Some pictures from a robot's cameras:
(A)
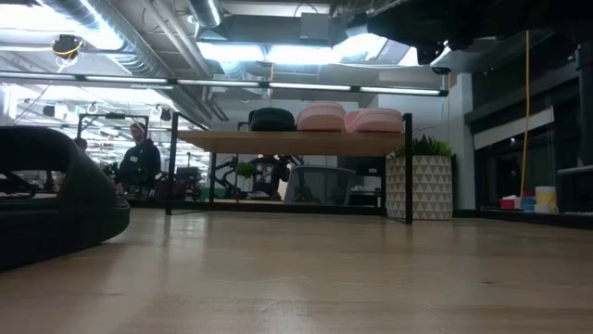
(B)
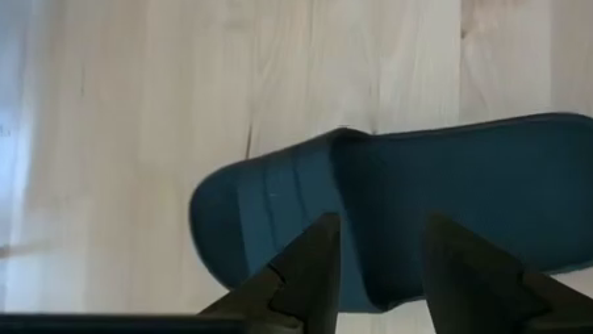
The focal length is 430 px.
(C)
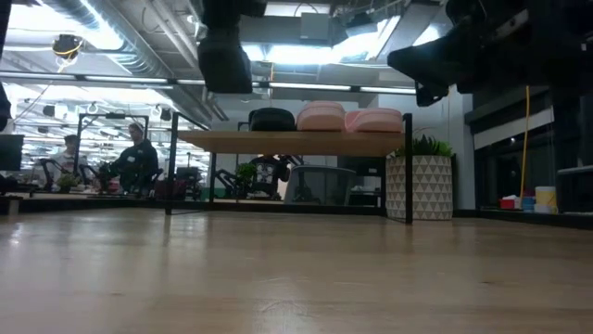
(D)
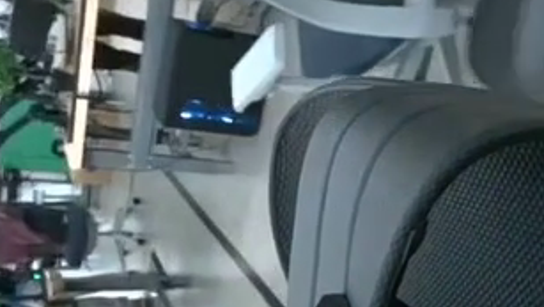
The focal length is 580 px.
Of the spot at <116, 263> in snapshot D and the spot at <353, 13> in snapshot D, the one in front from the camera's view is the spot at <353, 13> in snapshot D.
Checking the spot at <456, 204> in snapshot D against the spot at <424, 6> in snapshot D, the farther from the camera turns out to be the spot at <424, 6> in snapshot D.
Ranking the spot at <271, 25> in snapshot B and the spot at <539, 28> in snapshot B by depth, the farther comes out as the spot at <271, 25> in snapshot B.
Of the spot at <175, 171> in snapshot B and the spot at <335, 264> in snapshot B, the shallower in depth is the spot at <335, 264> in snapshot B.
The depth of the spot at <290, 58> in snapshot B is 0.265 meters.
